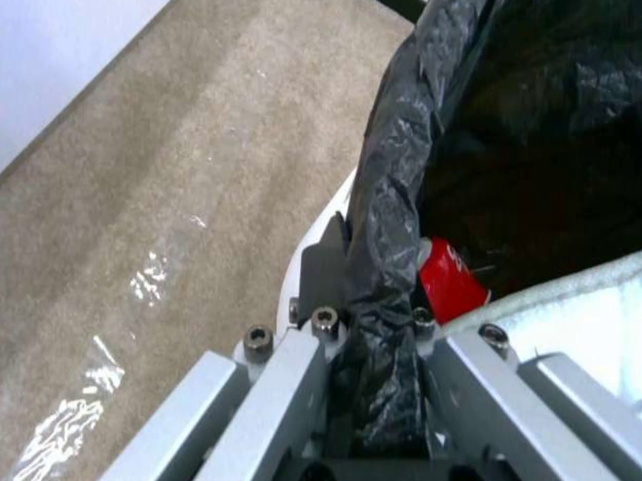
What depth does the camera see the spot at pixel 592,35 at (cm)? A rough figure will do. 17 cm.
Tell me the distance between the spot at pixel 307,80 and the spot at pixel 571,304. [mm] Looks like 618 mm.
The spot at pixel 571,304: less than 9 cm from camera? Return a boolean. False
